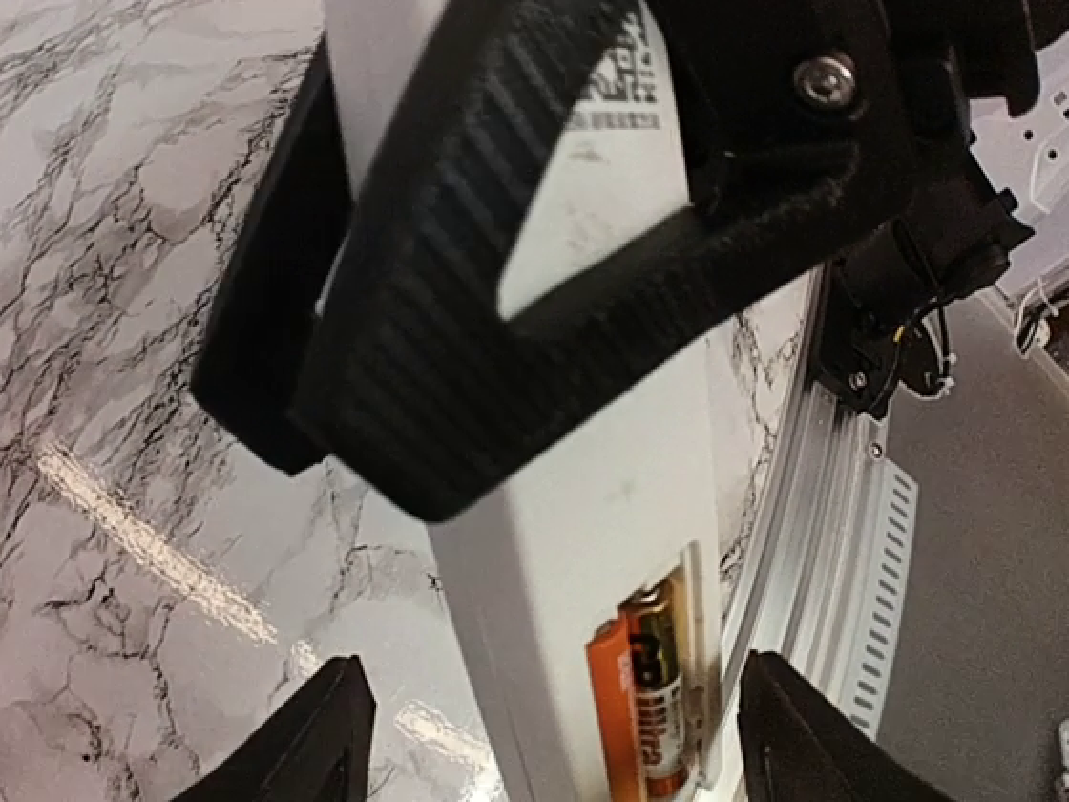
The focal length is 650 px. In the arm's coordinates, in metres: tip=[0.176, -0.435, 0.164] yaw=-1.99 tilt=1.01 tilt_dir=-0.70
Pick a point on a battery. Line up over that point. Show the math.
Battery: pixel (651, 610)
Spot straight below the gripper: (553, 692)
Error right in the image ≈ 0.003 m
Error up in the image ≈ 0.010 m
Image right, in the arm's axes = (cos(yaw), sin(yaw)) = (cos(-1.99), sin(-1.99)) = (-0.407, -0.913)
Image up, in the arm's axes = (-sin(yaw), cos(yaw)) = (0.913, -0.407)
Move = error right · image right + error up · image up = 0.003 · (-0.407, -0.913) + 0.010 · (0.913, -0.407) = (0.008, -0.007) m
Target = tip + move = (0.176, -0.435) + (0.008, -0.007) = (0.184, -0.442) m
Distance to move = √(0.008² + (-0.007)²) = 0.011 m
Lined up already (within 0.02 m)? 0.011 < 0.02, so yes
